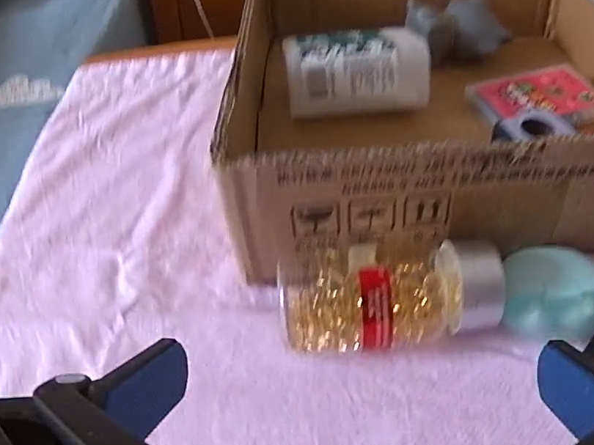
> Would a person carrying the cardboard box near (472, 184) over to the pill bottle have to move it toward the right or the left side of the photo?
Left.
> To reach the pill bottle, which vertical direction in the picture must the cardboard box near (472, 184) travel?
Down.
